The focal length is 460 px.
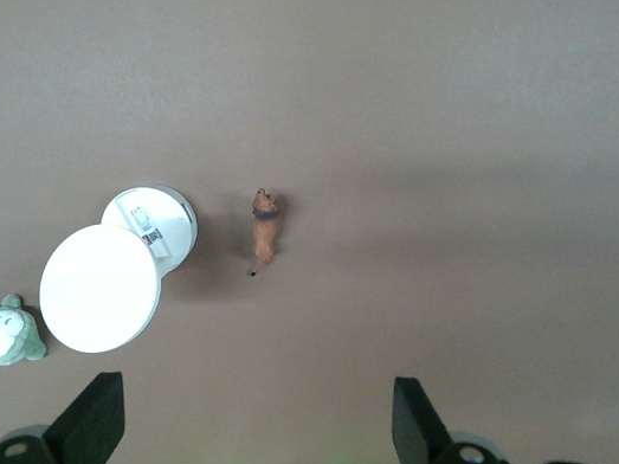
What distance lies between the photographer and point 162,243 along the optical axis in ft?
1.922

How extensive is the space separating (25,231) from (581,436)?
0.868m

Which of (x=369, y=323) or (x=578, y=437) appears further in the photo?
(x=578, y=437)

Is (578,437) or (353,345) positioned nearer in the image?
(353,345)

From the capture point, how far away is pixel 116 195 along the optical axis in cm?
60.3

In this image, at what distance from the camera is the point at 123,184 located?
1.965 ft

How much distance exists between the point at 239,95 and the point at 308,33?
4.49 inches

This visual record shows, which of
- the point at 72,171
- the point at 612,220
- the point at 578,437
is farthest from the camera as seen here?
the point at 578,437

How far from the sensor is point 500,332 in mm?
670

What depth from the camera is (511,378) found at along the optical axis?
68.8 centimetres

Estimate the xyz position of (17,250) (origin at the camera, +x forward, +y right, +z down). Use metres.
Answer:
(0.612, -0.405, 0.025)

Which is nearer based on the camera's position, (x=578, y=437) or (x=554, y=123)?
(x=554, y=123)

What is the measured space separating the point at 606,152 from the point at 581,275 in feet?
0.559

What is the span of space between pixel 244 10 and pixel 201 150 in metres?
0.182

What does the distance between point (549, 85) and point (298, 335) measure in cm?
46.9

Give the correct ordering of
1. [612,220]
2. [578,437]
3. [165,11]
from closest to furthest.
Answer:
[165,11], [612,220], [578,437]

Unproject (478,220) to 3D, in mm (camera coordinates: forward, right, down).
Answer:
(632, 229, -15)

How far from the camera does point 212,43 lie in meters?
0.564

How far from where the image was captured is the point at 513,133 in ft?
1.993

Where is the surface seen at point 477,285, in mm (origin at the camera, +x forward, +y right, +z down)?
(653, 235, 75)

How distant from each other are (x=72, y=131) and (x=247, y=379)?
420 mm

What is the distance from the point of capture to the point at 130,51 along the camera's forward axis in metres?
0.562

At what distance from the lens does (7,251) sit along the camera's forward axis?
61.2 centimetres
